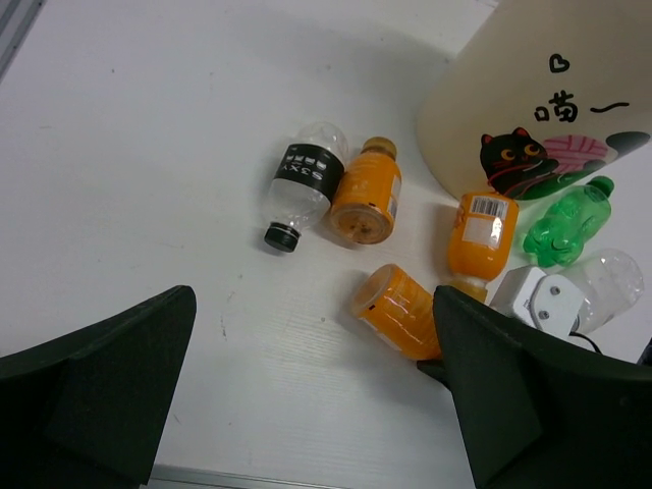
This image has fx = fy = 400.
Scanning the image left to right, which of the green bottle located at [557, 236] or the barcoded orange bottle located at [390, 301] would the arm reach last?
The green bottle.
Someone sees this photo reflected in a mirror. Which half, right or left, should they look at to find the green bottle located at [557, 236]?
Left.
